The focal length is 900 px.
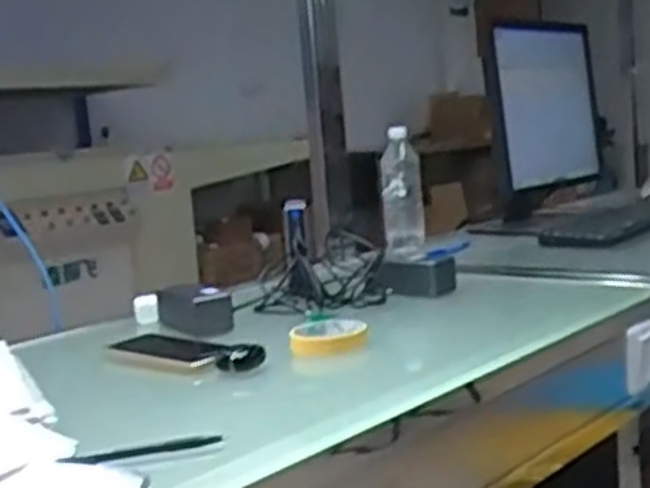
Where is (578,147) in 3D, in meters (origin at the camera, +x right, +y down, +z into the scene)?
(0.475, -0.182, 1.699)

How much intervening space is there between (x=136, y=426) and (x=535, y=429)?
40.6 centimetres

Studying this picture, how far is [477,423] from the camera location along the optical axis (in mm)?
844

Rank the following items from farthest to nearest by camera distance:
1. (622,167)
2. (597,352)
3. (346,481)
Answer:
(622,167), (597,352), (346,481)

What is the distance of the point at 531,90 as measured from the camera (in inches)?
61.97

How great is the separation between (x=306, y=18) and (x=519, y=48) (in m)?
0.38

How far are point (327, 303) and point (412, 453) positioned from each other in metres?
0.41

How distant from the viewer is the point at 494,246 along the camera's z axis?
1503 mm

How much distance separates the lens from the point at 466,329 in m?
1.48

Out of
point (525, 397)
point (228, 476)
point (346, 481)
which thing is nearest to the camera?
point (228, 476)

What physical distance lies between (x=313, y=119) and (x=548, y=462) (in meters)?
0.68

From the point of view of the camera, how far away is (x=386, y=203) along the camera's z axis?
1.52 m

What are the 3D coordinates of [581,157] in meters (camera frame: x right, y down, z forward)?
(0.484, -0.163, 1.711)

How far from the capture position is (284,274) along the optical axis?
1203 millimetres

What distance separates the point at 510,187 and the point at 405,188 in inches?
7.42

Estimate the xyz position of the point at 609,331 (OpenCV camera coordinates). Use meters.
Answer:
(0.326, 0.101, 1.038)

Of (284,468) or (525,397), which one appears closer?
(284,468)

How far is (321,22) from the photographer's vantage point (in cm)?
140.9

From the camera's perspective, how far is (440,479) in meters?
0.81

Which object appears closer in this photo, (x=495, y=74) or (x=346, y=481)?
(x=346, y=481)

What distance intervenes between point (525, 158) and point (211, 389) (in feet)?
2.81

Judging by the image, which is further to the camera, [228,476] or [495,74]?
[495,74]

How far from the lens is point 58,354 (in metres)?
1.06
